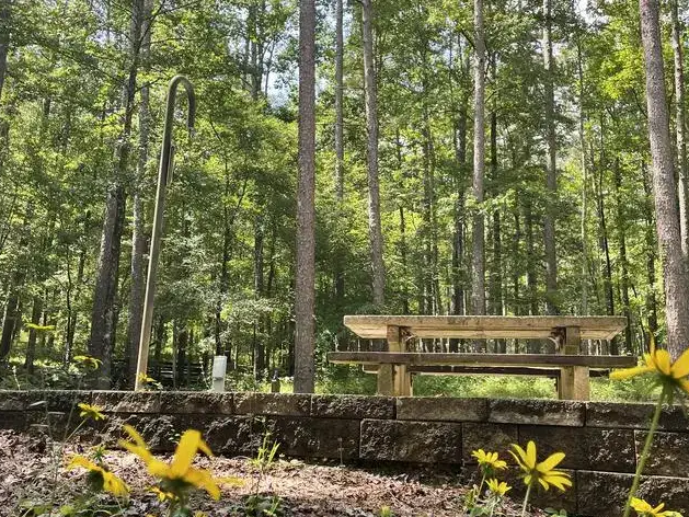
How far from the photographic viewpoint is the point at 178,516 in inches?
62.6

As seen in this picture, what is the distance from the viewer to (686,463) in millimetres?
3181

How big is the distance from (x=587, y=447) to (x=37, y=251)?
57.7 feet

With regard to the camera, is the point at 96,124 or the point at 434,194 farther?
the point at 434,194

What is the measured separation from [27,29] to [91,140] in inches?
98.0

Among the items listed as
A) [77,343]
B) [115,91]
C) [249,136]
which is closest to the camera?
[115,91]

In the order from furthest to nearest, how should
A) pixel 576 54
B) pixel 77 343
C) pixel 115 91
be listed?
pixel 77 343
pixel 576 54
pixel 115 91

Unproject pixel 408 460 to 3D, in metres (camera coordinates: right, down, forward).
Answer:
(0.37, 1.18, 3.51)

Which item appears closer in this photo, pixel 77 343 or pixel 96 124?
pixel 96 124

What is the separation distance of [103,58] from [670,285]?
10476 millimetres

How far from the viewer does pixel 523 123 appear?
1885cm

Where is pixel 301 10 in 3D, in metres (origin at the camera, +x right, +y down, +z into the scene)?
(-0.71, -4.14, 10.01)

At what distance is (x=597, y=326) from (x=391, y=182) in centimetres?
1726

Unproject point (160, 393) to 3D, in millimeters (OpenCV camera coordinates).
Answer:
(-1180, 868, 3836)

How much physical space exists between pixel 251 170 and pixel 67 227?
6064mm

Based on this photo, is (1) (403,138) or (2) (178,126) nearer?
(2) (178,126)

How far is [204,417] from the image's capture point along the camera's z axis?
3.77 meters

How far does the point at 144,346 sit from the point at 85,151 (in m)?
9.33

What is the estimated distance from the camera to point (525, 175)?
1762 cm

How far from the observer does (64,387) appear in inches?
488

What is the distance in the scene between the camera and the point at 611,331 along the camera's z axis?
15.8 feet

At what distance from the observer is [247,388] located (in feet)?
44.7

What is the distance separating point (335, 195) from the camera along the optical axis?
16.1m
